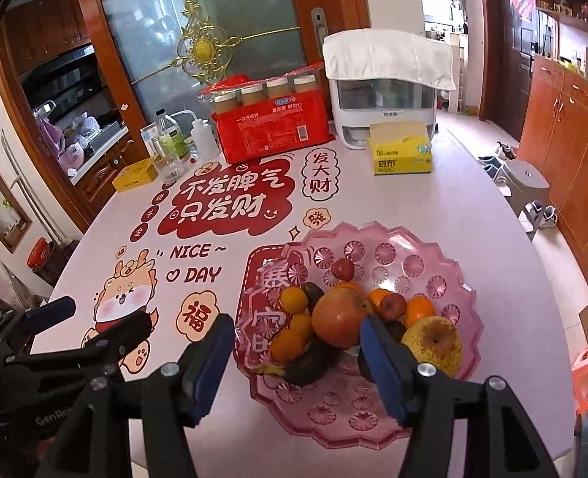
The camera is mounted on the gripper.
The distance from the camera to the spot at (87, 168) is 1198 mm.
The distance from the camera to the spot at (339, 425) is 195 mm.
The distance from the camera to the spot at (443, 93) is 2347 mm.
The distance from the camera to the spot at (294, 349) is 251 mm.
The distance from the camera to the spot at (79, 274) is 505 mm.
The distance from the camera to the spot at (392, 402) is 71 mm.
